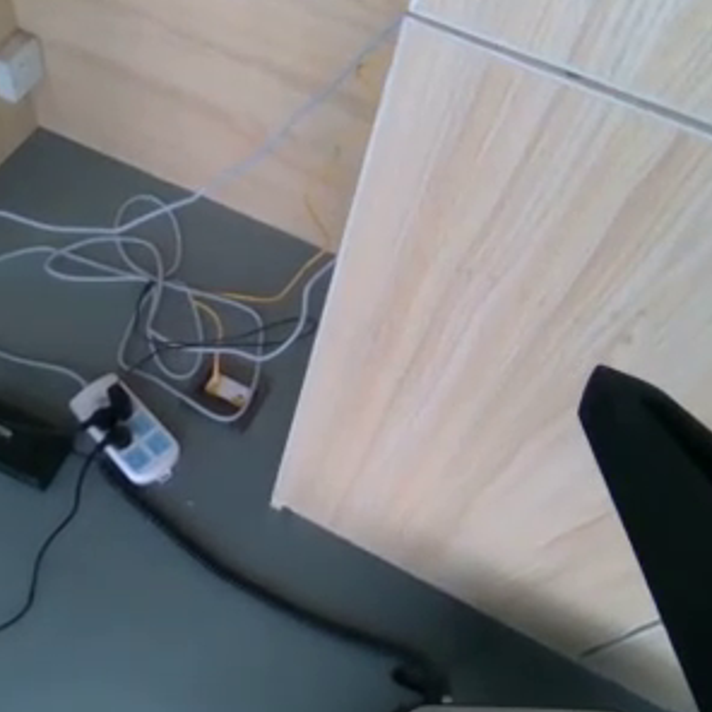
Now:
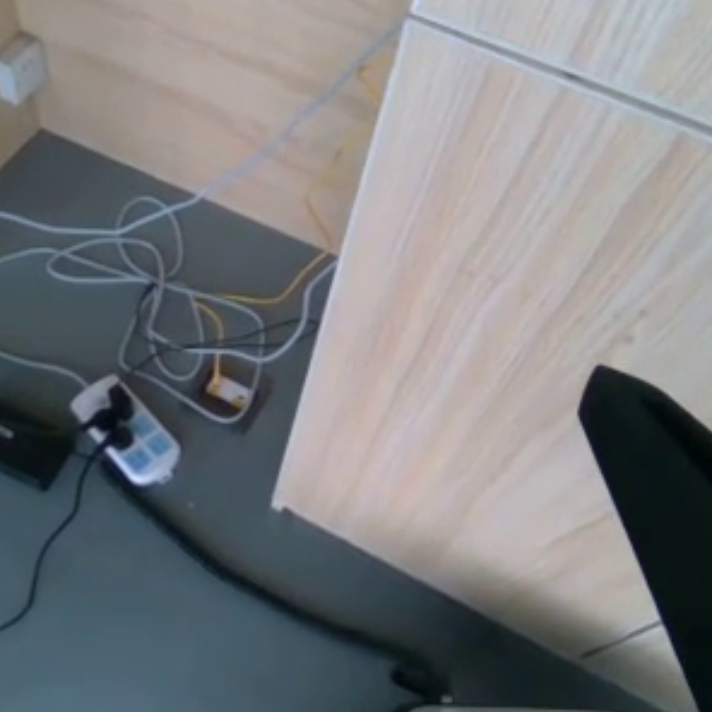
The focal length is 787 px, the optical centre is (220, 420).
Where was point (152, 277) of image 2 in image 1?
[151, 276]
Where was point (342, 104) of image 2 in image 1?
[341, 102]
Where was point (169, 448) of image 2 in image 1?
[168, 447]
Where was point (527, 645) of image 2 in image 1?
[527, 644]
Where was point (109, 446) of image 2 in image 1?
[108, 445]
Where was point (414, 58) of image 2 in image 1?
[412, 57]
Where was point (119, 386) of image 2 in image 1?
[118, 384]
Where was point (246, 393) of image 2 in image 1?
[245, 392]
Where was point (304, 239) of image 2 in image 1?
[302, 237]
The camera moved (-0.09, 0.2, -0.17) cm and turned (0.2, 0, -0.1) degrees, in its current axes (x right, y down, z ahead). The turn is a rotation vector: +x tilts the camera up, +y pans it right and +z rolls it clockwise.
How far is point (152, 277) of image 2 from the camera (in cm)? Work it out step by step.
Match in image 1: (151, 276)
Lens distortion: small
With the camera's turn undone = (151, 276) rotated by (-0.2, 0, 0.1) degrees = (151, 279)
Parallax in y = 279 - 277 = 2 px, too small to triangulate
Estimated depth ≈ 112.0 cm
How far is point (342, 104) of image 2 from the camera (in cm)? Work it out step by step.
Match in image 1: (341, 102)
Lens distortion: small
With the camera's turn undone = (341, 102) rotated by (-0.2, 0, 0.1) degrees = (341, 105)
Parallax in x = 341 - 342 = -1 px, too small to triangulate
Estimated depth ≈ 94.2 cm
